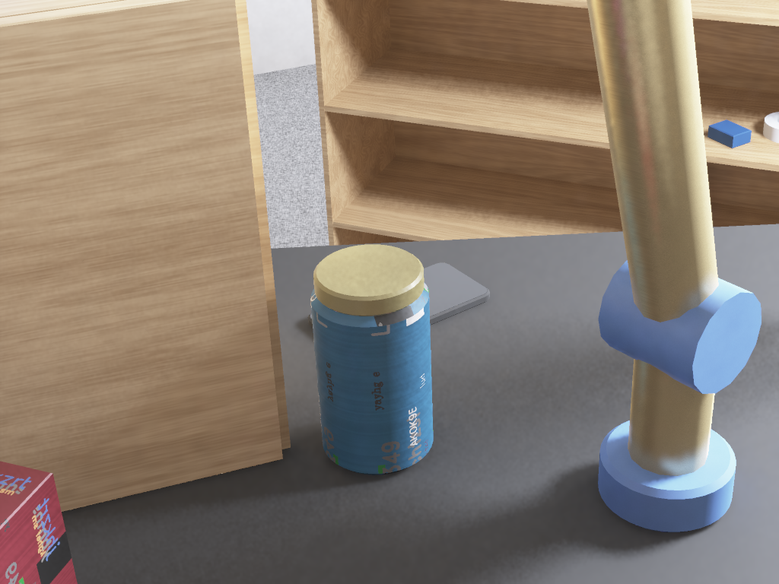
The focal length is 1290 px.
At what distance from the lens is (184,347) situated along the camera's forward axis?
2.765 ft

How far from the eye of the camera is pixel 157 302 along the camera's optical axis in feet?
2.691

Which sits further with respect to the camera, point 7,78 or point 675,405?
point 675,405

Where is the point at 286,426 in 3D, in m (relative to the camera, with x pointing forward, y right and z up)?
(0.919, -0.073, -0.096)

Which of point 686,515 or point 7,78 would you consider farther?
point 686,515

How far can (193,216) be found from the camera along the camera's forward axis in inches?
31.47

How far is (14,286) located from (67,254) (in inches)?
1.47

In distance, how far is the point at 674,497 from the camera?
81.7cm

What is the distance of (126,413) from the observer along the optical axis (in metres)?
0.852

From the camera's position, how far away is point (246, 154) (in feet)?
2.595

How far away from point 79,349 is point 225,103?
18.5 cm

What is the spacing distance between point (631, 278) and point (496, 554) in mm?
199

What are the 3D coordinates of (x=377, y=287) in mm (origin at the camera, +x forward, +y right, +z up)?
(832, -8, 3)

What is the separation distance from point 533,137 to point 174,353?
98.1 centimetres

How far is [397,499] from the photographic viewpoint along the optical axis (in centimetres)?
87.4

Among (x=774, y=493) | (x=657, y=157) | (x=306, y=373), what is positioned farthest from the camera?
(x=306, y=373)

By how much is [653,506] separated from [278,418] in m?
0.267

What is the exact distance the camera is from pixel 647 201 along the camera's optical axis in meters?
0.711

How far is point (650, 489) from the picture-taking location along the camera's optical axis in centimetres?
82.1

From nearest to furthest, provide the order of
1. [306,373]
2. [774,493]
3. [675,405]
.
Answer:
1. [675,405]
2. [774,493]
3. [306,373]

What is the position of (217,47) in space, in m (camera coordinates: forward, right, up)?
(0.752, -0.101, 0.143)

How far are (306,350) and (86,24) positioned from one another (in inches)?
15.21
